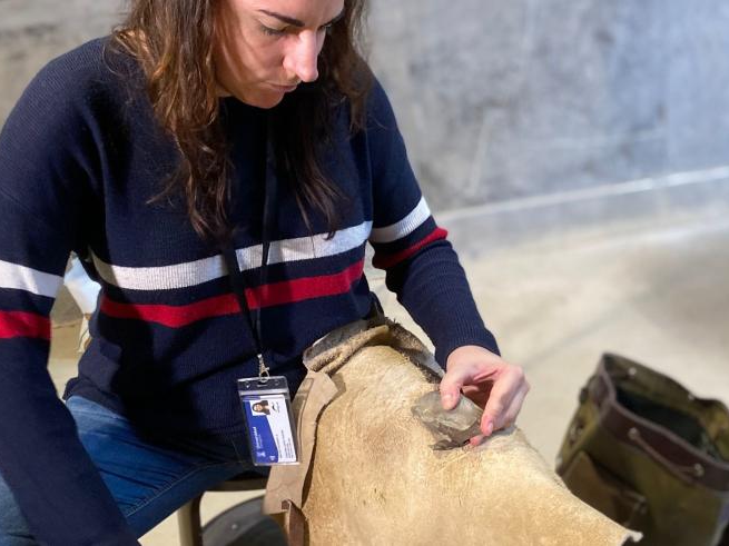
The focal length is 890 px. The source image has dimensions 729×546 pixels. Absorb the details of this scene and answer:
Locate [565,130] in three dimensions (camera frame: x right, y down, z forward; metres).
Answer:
(0.72, -0.51, 3.22)

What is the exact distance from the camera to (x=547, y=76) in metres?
3.12

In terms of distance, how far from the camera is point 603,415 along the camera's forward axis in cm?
168

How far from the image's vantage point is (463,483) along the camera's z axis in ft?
2.91

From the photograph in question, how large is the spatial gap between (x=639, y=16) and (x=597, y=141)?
1.48 ft

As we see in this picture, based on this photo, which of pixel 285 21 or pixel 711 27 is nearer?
pixel 285 21

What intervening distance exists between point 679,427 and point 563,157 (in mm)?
1643

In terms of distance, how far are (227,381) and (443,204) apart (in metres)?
2.20

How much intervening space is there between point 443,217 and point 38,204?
2.38 m

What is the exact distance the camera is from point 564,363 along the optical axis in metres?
2.53

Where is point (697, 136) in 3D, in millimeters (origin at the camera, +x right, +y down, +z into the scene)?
(1237, -509, 3362)

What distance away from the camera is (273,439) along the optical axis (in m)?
1.09

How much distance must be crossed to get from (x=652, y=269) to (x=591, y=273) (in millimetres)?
202

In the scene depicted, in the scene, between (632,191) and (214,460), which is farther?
(632,191)

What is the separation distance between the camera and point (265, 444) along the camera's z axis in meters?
1.10

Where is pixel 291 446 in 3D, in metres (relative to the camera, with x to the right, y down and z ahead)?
(-0.09, 0.21, 1.09)

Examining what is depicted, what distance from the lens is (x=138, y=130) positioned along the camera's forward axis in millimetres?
998

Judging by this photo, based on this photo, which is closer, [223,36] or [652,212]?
[223,36]

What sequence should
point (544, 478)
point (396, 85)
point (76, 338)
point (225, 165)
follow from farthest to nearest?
point (396, 85), point (76, 338), point (225, 165), point (544, 478)

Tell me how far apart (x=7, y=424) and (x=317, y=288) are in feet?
1.33

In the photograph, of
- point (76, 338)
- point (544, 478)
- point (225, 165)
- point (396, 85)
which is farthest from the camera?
point (396, 85)

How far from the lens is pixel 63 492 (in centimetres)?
94
